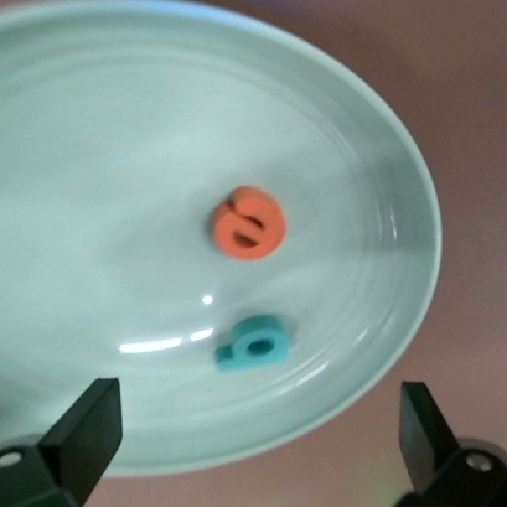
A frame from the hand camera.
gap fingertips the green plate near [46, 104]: 4 in
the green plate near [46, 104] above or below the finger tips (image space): above
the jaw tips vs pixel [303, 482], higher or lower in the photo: higher
